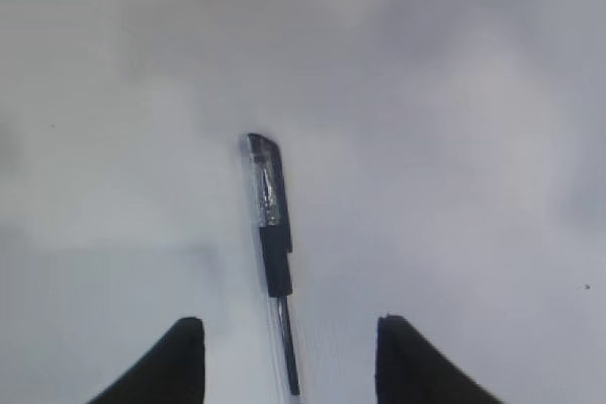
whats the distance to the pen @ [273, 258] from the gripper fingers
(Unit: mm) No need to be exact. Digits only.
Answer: 82
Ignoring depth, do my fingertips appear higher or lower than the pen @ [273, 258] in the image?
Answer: lower
